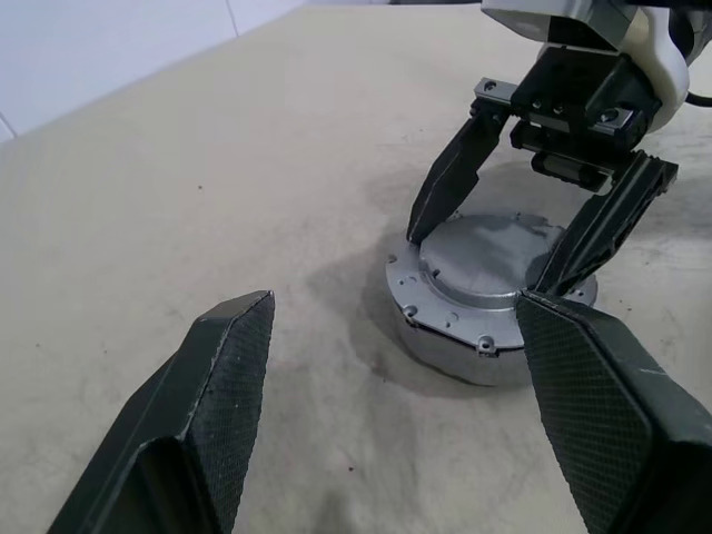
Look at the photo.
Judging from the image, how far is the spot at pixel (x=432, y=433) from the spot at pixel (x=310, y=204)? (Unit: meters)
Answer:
0.186 m.
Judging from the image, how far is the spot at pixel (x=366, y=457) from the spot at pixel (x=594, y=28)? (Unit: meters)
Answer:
0.172 m.
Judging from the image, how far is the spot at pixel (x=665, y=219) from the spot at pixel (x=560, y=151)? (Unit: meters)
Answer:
0.105 m.
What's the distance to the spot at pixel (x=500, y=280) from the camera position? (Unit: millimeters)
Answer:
184 mm.
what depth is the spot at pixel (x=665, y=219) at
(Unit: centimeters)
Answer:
25.6 cm.
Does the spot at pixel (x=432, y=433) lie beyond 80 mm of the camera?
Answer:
Yes.
